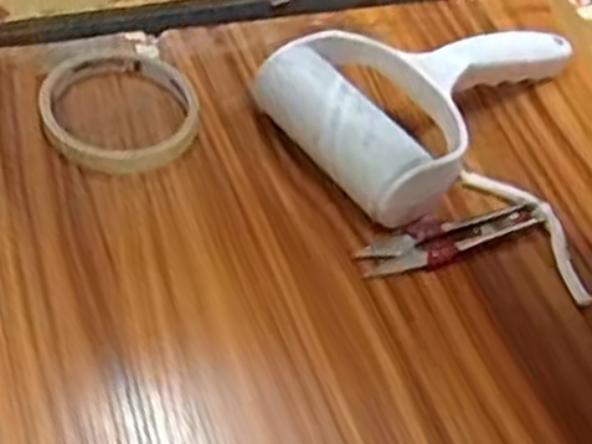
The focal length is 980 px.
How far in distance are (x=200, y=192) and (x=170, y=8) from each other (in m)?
0.149

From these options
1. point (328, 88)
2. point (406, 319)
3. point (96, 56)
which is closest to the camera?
point (406, 319)

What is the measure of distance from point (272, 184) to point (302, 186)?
0.62 inches

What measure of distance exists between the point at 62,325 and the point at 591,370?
0.246 m

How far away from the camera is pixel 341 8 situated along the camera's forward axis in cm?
63.2

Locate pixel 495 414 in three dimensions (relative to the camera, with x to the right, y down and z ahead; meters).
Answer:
(0.088, 0.085, 0.428)

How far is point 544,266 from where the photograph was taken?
0.491m

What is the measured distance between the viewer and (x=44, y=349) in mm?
438

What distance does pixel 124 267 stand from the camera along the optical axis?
0.477 metres

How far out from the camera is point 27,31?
585mm

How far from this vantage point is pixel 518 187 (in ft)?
1.720

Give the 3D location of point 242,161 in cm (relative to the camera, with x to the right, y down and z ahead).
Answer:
(-2.9, -3.2, 53.0)

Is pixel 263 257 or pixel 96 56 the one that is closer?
pixel 263 257

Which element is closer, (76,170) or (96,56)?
(76,170)

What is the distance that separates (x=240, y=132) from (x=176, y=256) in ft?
0.303

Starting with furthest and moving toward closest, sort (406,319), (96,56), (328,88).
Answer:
(96,56) > (328,88) > (406,319)

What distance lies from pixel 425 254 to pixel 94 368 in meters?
0.172

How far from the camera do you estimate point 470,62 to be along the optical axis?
540 mm

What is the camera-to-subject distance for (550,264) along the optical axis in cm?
49.3

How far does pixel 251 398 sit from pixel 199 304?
6.1cm

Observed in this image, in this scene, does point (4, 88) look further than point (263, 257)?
Yes

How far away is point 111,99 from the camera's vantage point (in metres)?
0.554

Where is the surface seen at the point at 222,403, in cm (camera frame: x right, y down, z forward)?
(-3.2, 7.9, 42.1)
